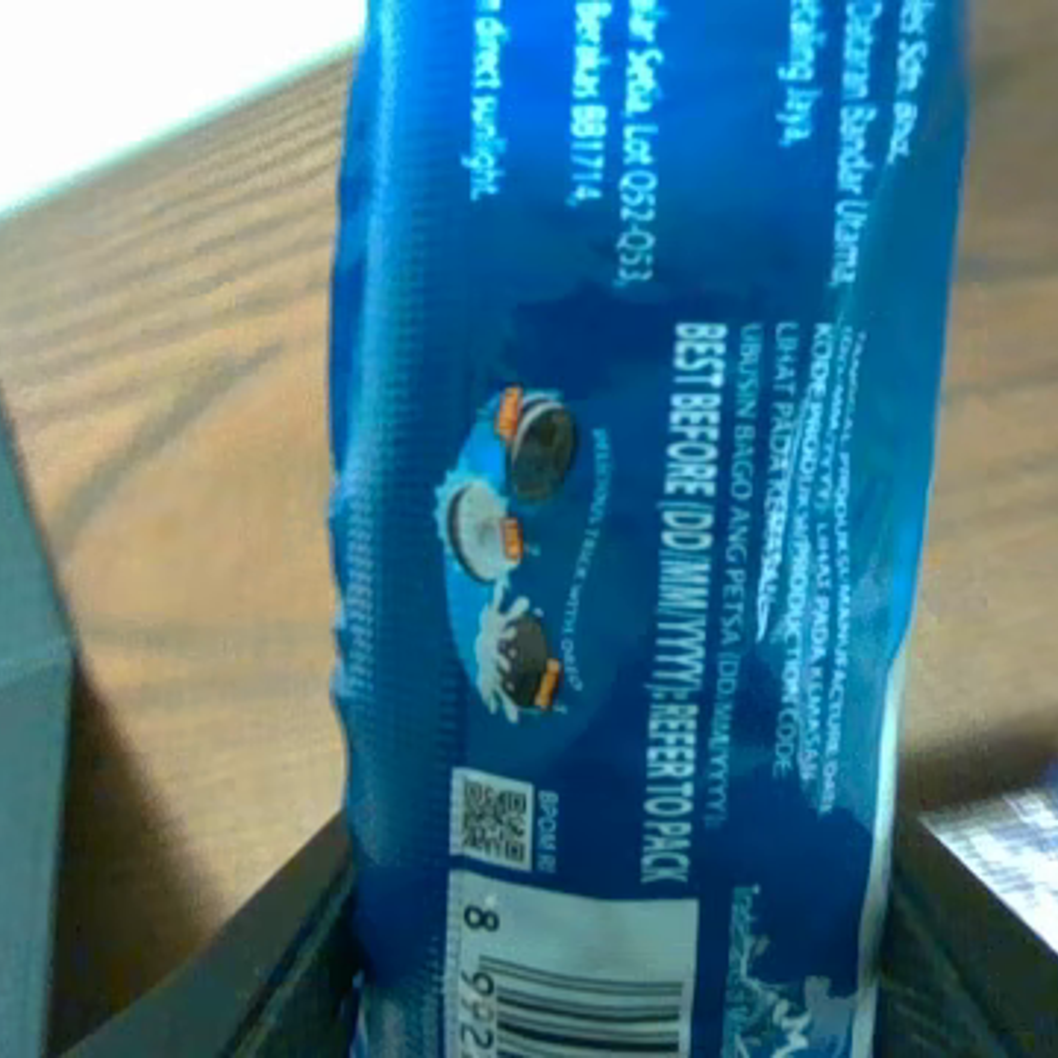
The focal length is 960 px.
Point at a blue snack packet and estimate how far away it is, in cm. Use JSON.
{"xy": [653, 174], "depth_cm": 5.5}
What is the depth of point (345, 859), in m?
0.081
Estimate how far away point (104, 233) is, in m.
0.257
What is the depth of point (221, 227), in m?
0.248
